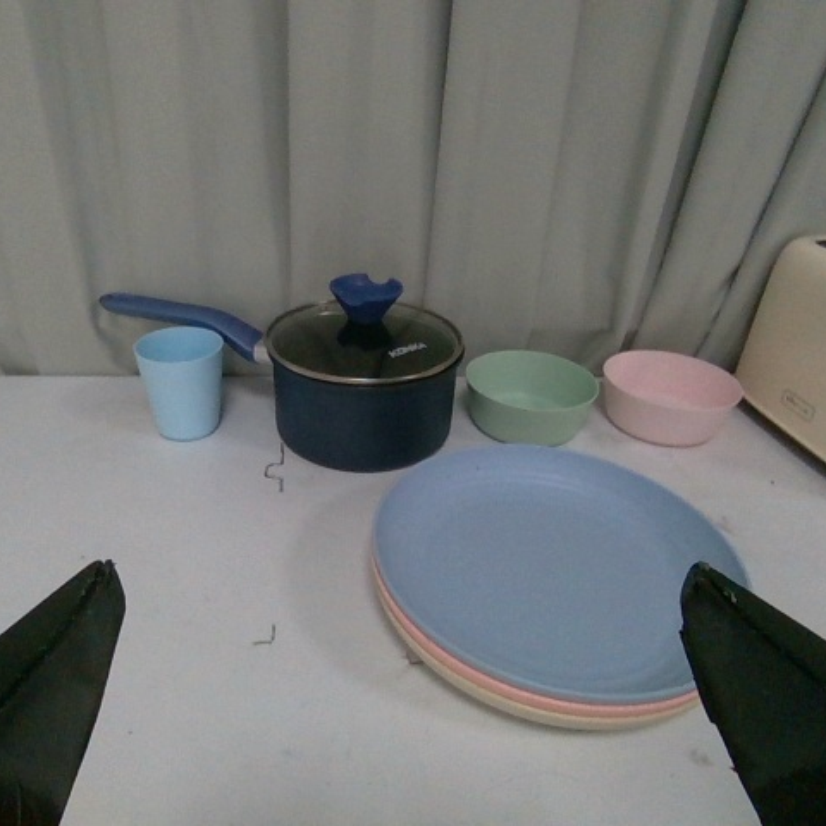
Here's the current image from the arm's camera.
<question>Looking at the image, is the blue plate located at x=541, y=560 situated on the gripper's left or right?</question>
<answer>Right</answer>
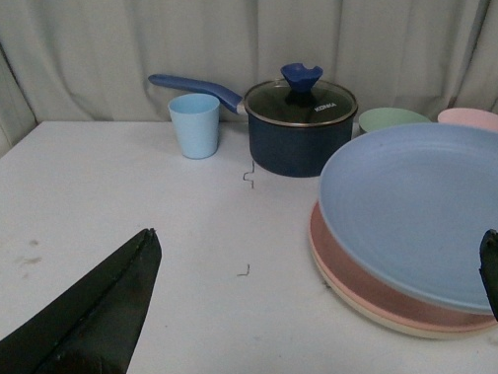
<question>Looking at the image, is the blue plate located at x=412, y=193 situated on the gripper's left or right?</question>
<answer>Right</answer>
